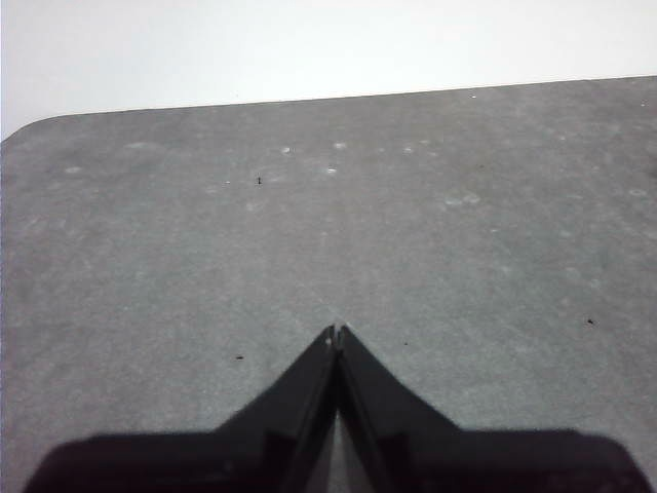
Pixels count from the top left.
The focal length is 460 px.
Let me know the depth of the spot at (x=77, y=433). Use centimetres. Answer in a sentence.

The distance from the camera to the spot at (x=77, y=433) is 24.3 cm.

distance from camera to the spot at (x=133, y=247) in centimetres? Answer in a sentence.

Along the camera's viewing axis, the spot at (x=133, y=247) is 39.2 cm out.

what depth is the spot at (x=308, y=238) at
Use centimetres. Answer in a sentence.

In this image, the depth of the spot at (x=308, y=238) is roughly 39.4 cm.

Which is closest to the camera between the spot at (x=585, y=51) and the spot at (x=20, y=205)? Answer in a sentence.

In this photo, of the spot at (x=585, y=51) and the spot at (x=20, y=205), the one closer to the camera is the spot at (x=20, y=205).

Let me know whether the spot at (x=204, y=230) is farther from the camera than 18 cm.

Yes

